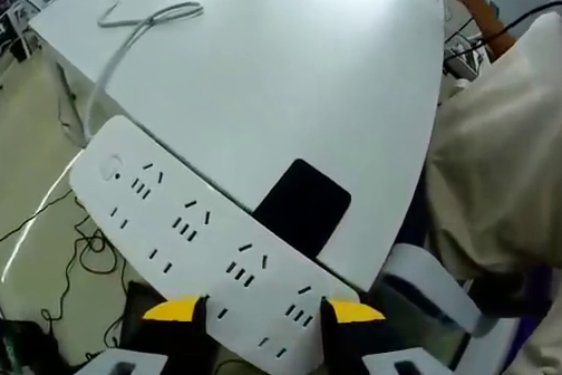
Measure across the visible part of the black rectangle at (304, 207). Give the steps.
True size ≈ 5.1 cm
Endpoints: (274, 186), (335, 229)
Size in pixels = √((335 - 274)² + (229 - 186)²) = 75 px
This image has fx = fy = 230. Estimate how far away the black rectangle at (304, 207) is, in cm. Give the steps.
Depth = focal length · true size / size in pixels = 230 · 5.1 / 75 = 15.6 cm
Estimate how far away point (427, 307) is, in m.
0.234
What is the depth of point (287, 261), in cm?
12.9
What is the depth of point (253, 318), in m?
0.119
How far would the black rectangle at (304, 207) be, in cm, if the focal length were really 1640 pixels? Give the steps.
Depth = focal length · true size / size in pixels = 1640 · 5.1 / 75 = 111.5 cm
